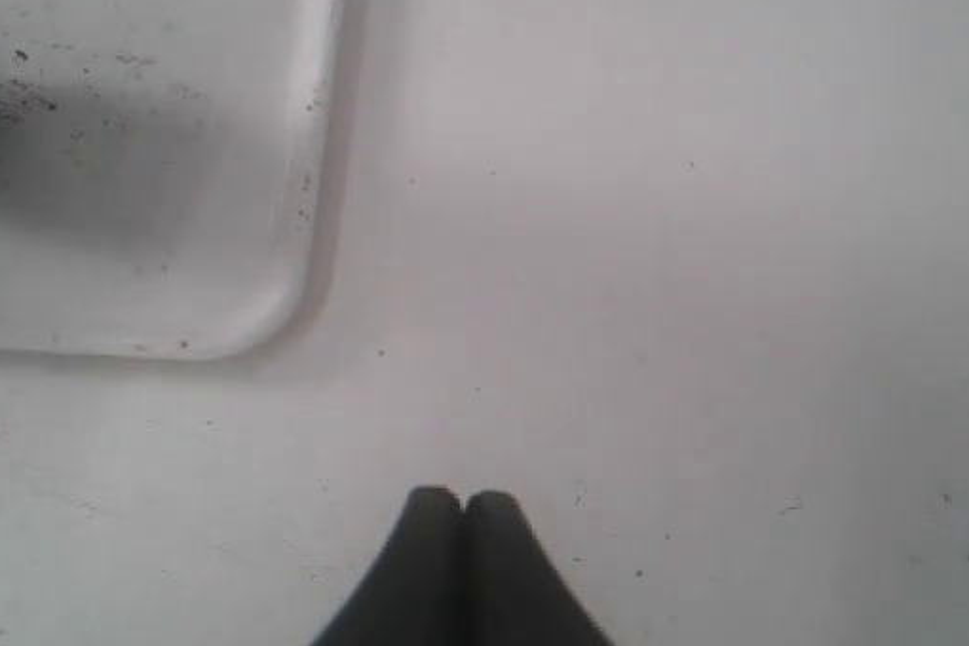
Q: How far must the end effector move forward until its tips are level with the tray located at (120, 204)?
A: Approx. 0.218 m
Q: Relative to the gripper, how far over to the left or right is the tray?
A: 0.115 m left
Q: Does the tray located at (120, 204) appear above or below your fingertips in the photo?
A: Above
